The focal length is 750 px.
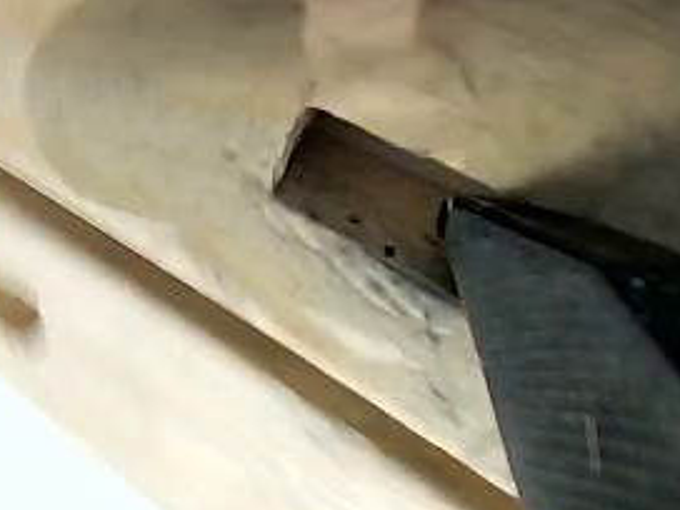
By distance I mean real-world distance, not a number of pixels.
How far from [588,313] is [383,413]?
43 millimetres

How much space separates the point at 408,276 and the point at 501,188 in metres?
0.016

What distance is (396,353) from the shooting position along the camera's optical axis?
106 millimetres

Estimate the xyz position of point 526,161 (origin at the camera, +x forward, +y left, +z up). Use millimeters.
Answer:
(94, -21, 11)

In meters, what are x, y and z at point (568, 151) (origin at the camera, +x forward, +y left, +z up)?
(0.092, -0.025, 0.012)

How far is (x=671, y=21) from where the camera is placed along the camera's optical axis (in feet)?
0.278

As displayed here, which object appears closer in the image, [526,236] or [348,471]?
[526,236]

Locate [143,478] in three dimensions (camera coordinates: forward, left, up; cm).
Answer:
(12.8, 3.3, -3.8)

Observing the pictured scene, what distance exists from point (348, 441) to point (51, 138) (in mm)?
63

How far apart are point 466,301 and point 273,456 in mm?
43

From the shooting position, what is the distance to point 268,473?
120 millimetres

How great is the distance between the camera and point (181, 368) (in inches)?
4.73

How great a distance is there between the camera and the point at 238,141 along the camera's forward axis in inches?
3.96

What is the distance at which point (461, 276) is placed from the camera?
0.309 feet

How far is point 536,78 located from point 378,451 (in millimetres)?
55

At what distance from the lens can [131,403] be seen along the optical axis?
0.125 metres

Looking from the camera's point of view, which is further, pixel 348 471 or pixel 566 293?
pixel 348 471

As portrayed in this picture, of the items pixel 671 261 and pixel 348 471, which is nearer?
pixel 671 261

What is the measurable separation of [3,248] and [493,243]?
83mm

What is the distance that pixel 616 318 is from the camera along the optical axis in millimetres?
71

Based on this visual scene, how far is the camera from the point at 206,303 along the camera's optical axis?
0.115 m
